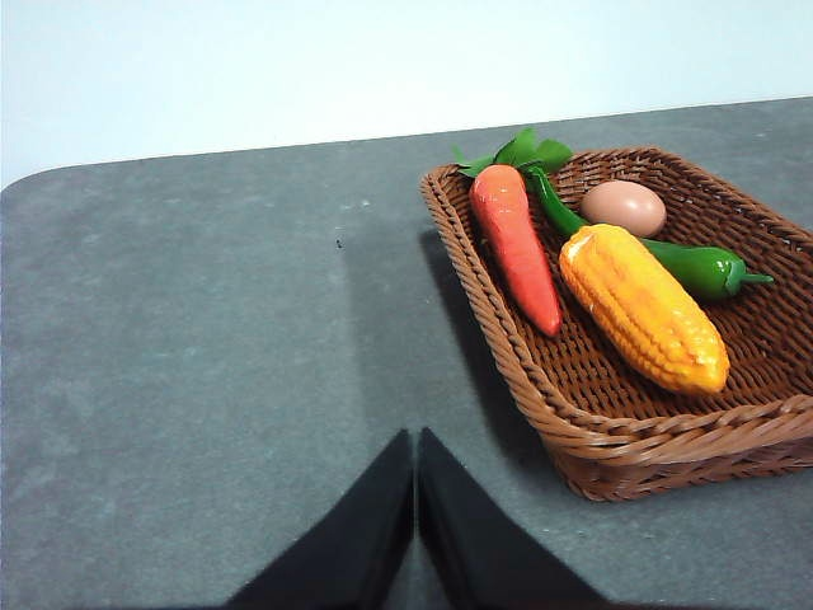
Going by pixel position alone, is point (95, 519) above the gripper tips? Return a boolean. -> False.
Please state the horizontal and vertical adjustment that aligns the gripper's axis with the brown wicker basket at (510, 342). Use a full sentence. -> Move the gripper 39 mm to the right and 31 mm down.
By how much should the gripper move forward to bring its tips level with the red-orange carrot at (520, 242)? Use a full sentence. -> Along where the gripper points, the separation between its tips and the red-orange carrot at (520, 242) is 248 mm.
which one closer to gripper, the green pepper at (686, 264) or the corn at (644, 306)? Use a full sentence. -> Between the green pepper at (686, 264) and the corn at (644, 306), the end effector is closest to the corn.
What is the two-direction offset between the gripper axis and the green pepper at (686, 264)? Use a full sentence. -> The gripper should go 159 mm to the right and 27 mm down.
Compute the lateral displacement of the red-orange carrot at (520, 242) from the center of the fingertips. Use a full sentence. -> The off-center distance of the red-orange carrot at (520, 242) from the gripper centerline is 64 mm to the right.
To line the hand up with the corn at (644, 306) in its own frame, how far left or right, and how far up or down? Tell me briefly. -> It's 112 mm to the right and 30 mm down.
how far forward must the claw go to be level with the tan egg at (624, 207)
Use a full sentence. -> For the fingertips to be even with the tan egg at (624, 207), the arm must advance 298 mm.
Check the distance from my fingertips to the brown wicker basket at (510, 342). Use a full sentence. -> Distance from the claw tips to the brown wicker basket at (510, 342) is estimated at 132 mm.
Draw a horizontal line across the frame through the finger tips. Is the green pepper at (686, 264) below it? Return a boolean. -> False.
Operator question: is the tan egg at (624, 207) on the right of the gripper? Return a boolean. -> true
